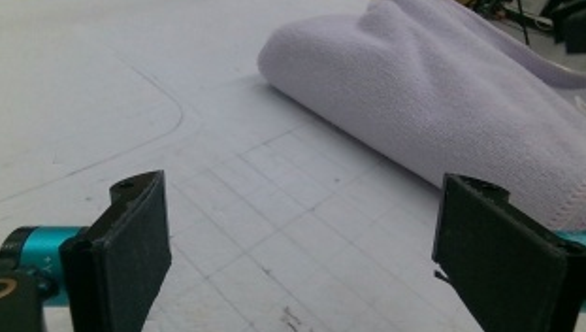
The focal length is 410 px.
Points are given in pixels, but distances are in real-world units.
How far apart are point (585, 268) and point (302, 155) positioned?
0.524 feet

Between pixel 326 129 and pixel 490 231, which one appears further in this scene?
pixel 326 129

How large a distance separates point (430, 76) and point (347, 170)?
0.219 ft

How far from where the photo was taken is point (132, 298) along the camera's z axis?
7.4 cm

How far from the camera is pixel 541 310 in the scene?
7.0 cm

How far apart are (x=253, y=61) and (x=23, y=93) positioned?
0.150 m

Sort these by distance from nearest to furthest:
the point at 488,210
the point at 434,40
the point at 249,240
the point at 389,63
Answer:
the point at 488,210 → the point at 249,240 → the point at 389,63 → the point at 434,40

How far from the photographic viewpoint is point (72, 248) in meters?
0.063

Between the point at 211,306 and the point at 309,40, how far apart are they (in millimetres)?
169

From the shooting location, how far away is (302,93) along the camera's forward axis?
252 mm

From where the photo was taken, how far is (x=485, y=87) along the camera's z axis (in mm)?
216

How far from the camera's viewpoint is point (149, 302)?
8.3 cm

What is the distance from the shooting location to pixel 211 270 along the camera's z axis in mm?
151

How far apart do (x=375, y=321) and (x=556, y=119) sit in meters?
0.139

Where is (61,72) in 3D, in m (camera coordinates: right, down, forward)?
(-0.139, -0.056, 0.237)

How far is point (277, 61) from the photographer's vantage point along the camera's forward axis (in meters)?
0.256

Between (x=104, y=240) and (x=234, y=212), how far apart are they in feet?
0.368

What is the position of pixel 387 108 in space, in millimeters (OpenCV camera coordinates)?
(49, -30, 221)

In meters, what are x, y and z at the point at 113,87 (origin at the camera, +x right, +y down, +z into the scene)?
(-0.105, -0.046, 0.235)

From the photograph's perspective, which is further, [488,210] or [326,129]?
[326,129]

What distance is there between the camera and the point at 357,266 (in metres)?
0.167

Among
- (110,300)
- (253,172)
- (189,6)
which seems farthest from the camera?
(189,6)

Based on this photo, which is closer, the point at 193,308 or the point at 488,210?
the point at 488,210
